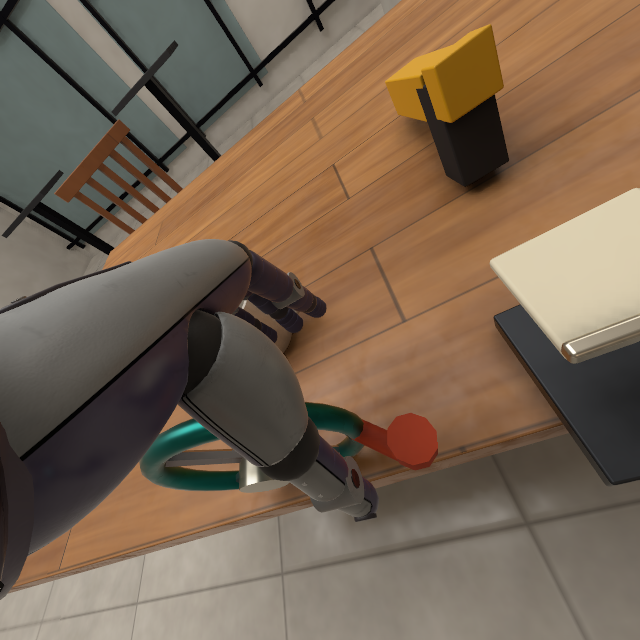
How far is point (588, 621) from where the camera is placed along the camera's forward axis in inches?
24.89

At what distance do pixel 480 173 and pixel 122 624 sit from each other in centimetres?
203.6

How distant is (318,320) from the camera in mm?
381

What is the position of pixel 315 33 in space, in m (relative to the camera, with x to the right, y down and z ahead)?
(-0.053, -3.352, 3.389)

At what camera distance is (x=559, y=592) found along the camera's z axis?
2.203ft

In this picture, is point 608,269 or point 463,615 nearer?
point 608,269

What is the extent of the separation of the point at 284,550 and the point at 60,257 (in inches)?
225.08

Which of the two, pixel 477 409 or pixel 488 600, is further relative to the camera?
pixel 488 600

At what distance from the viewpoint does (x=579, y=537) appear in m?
0.694

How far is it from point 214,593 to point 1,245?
5387 millimetres

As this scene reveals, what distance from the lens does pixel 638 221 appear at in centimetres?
11.2

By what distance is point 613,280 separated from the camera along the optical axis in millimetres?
107

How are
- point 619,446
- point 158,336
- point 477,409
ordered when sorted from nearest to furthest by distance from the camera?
point 158,336 < point 619,446 < point 477,409

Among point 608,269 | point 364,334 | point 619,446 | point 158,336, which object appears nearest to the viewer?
point 158,336

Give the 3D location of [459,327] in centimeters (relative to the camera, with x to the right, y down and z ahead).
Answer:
(13.4, 0.7, 27.8)

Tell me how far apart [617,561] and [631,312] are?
37.53 inches

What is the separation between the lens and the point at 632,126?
28.0 centimetres

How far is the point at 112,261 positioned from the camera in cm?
109.1

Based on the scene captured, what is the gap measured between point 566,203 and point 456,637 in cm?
101.4

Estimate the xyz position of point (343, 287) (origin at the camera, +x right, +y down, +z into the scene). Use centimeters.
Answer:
(3.1, -4.3, 38.5)

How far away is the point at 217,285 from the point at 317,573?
1.204m

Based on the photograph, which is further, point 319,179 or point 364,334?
point 319,179

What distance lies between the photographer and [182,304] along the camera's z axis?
7.6 centimetres
